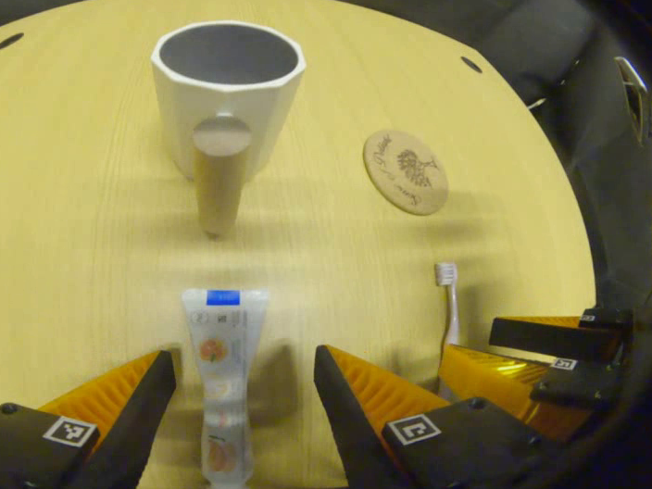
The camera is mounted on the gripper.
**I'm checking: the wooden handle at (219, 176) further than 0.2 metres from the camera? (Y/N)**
N

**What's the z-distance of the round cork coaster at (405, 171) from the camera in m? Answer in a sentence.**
Measured from the camera, the round cork coaster at (405, 171) is 0.24 metres away.

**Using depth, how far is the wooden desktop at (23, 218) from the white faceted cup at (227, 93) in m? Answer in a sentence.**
Going straight from the wooden desktop at (23, 218) to the white faceted cup at (227, 93) covers 0.18 metres.

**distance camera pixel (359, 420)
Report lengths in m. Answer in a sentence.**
Along the camera's viewing axis, pixel (359, 420) is 0.09 metres out.

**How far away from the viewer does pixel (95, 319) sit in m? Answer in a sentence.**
In this image, the depth of pixel (95, 319) is roughly 0.14 metres.

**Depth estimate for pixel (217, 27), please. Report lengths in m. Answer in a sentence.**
From where the picture was taken, pixel (217, 27) is about 0.12 metres away.

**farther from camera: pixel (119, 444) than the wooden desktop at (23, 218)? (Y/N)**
N

